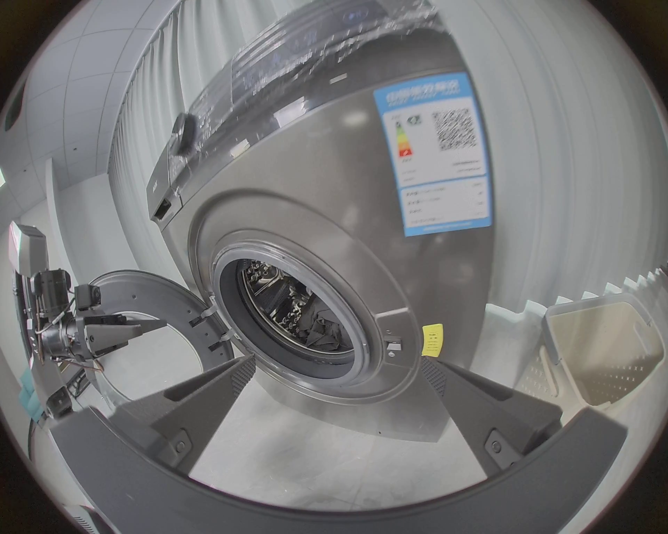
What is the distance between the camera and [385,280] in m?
0.16

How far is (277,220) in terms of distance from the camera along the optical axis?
0.18 metres

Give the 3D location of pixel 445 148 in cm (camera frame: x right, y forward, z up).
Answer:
(7.2, 9.3, 7.7)

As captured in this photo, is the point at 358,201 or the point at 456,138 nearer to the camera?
the point at 456,138

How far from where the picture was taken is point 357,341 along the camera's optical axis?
0.22 meters

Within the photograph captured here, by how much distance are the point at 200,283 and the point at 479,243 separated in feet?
1.55

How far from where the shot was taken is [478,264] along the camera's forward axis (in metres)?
0.12

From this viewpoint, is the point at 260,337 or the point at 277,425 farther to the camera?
the point at 277,425

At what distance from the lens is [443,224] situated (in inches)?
4.62

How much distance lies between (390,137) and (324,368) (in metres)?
0.41

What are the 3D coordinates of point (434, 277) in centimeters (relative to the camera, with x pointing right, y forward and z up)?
(8.4, 14.0, -0.9)

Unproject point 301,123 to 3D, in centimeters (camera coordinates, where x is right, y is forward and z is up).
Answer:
(-2.6, 11.7, 11.2)

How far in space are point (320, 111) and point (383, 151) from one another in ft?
0.19

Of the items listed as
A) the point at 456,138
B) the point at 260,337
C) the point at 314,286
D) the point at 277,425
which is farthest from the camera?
the point at 277,425

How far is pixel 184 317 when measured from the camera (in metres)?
0.31

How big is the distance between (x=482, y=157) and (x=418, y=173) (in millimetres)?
46

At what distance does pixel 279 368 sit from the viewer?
39.1 centimetres

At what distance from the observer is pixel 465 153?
8.8 centimetres

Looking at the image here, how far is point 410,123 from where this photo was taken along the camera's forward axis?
93 mm

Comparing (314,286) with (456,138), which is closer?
(456,138)

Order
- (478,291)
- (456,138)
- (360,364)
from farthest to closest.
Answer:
(360,364) → (478,291) → (456,138)

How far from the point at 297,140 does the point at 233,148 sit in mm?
77

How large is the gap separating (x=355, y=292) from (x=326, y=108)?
0.559ft
